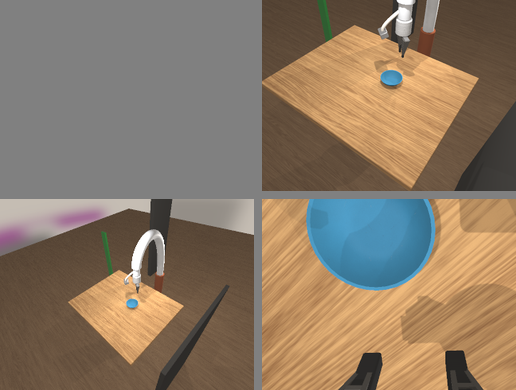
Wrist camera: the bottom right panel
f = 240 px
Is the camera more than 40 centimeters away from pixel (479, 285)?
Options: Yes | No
No
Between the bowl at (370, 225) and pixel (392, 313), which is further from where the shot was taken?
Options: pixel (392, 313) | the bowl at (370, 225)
pixel (392, 313)
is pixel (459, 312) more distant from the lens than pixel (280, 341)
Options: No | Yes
No
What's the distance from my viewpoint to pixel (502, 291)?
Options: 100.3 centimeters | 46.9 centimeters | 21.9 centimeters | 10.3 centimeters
21.9 centimeters
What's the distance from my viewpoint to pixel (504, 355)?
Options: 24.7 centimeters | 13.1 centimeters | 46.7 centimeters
24.7 centimeters
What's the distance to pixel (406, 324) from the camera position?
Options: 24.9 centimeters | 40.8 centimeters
24.9 centimeters
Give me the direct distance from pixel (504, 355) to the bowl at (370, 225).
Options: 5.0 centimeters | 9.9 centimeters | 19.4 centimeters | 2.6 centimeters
19.4 centimeters
